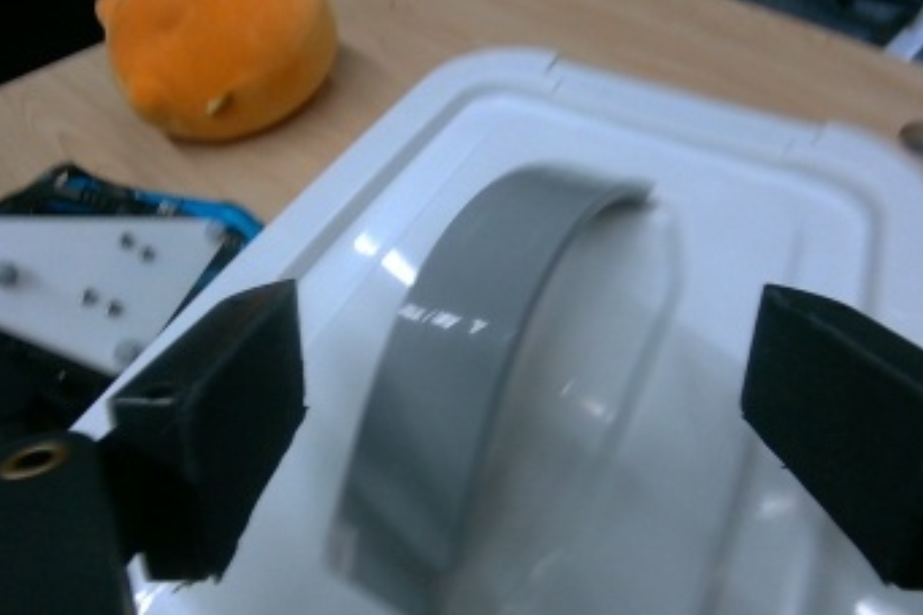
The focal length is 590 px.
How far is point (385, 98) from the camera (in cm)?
43.0
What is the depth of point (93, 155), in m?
0.406
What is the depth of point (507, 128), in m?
0.207
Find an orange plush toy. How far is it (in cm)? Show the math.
Pixel: (220, 28)
Edge pixels: (109, 52), (334, 52)
Size in the image = 334 - 109 = 225 px
Real size ≈ 13.9 cm
Depth = focal length * real size / size in the image = 590 * 13.9 / 225 = 36.4 cm
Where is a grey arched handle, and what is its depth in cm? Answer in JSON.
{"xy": [466, 307], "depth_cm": 11.0}
